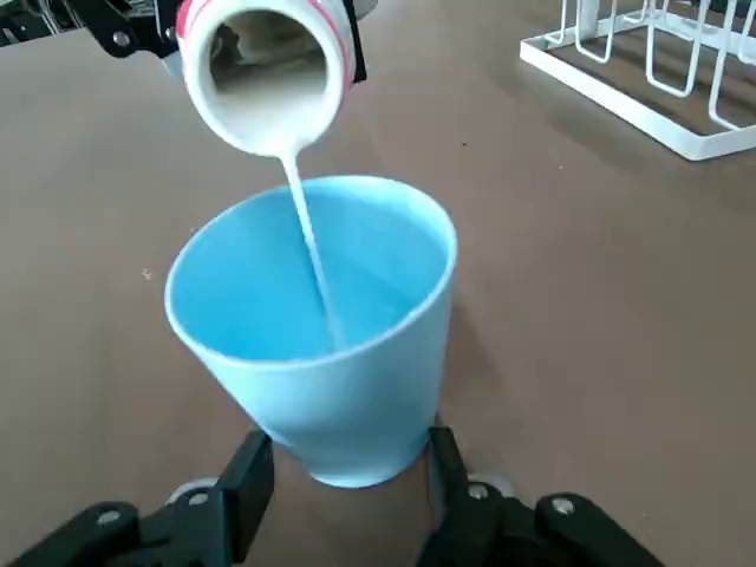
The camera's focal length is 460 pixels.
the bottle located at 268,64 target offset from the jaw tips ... Left by 25 mm; up by 122 mm; back by 5 mm.
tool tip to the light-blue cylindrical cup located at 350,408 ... 57 mm.
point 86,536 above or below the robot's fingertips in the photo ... Below.
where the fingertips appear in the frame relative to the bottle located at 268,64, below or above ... Below.
